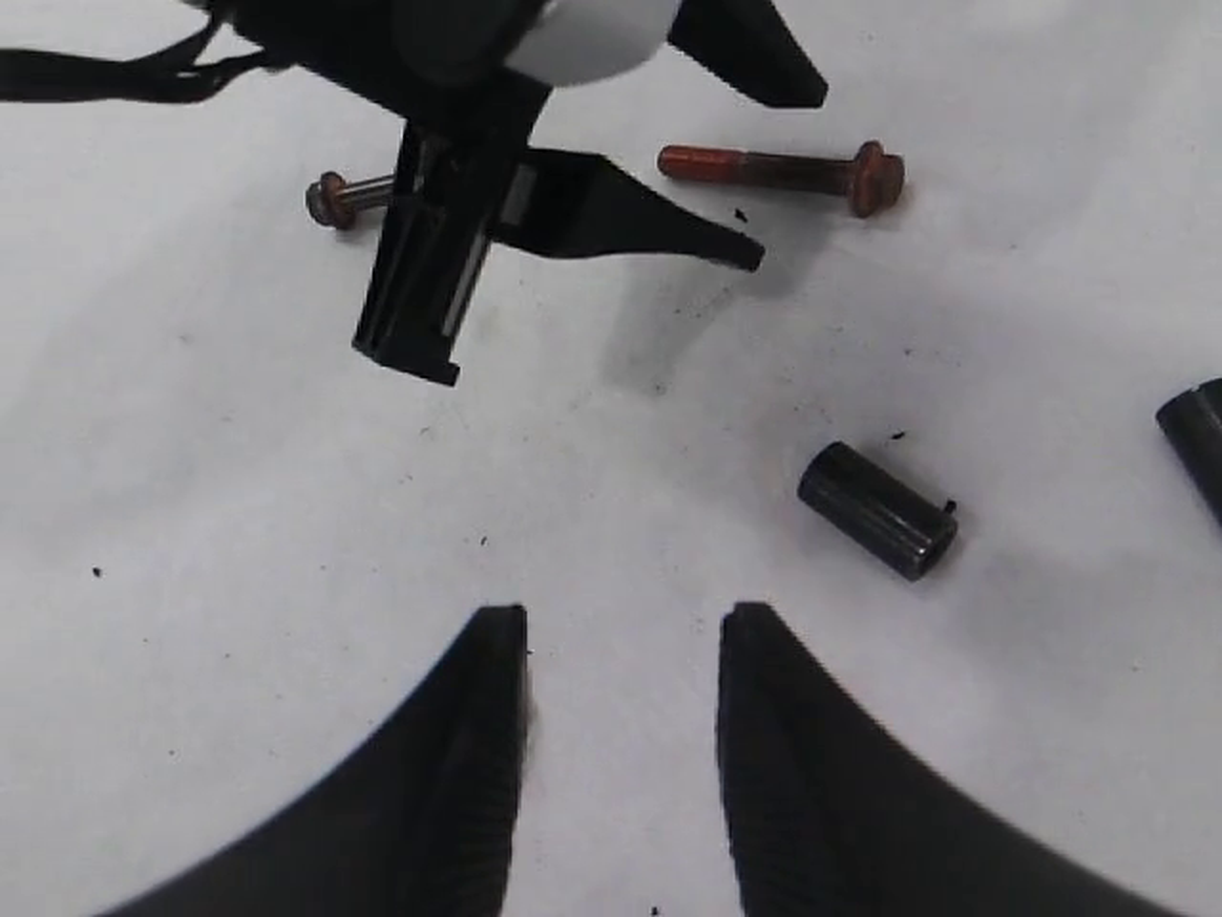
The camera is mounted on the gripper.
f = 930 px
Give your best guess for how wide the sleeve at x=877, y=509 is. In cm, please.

1.7

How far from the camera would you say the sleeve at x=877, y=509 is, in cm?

21.6

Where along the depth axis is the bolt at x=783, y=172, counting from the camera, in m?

0.261

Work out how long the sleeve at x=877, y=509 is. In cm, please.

3.6

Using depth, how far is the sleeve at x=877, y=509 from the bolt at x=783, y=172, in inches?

4.0

